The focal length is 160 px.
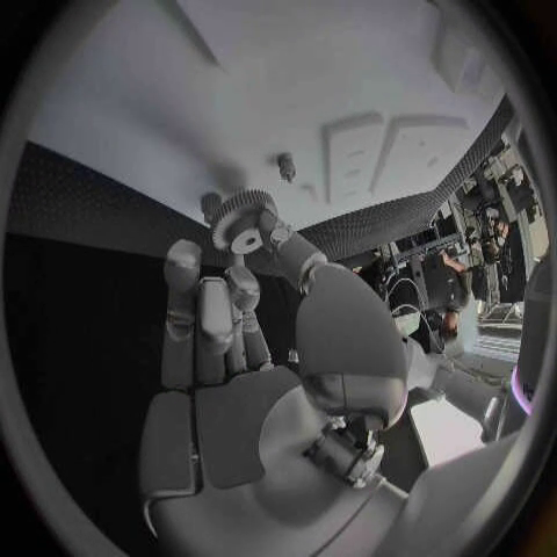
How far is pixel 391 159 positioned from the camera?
0.412ft

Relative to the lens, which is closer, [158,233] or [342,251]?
[158,233]

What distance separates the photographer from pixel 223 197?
0.153 metres

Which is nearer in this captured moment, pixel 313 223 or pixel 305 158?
pixel 305 158

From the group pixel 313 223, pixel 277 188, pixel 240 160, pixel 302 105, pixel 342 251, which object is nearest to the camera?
pixel 302 105

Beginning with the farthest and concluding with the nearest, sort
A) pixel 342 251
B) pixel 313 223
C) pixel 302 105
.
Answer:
pixel 342 251 → pixel 313 223 → pixel 302 105

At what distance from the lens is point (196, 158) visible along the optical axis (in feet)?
0.330

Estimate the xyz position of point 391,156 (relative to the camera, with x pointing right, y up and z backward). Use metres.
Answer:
(0.125, 0.104, -0.120)

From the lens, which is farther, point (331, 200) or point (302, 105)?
point (331, 200)

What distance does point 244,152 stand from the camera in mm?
109

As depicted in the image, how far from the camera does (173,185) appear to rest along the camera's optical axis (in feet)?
0.378

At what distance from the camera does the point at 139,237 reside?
16.8 cm

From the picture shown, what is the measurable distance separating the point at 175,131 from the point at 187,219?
11.0 centimetres

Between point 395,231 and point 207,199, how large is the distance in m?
0.529

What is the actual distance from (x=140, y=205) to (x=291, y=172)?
15.4 cm

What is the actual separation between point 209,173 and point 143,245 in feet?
0.542

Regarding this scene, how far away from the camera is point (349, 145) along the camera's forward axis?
0.361ft

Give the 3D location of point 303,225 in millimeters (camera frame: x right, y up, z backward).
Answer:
(51, 72, -264)

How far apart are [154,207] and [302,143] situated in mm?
155

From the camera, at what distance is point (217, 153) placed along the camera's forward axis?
103 millimetres

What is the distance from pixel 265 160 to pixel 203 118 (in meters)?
0.060

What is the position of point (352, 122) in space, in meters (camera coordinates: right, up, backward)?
(0.060, 0.096, -0.090)

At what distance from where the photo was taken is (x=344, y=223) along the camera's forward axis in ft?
0.965
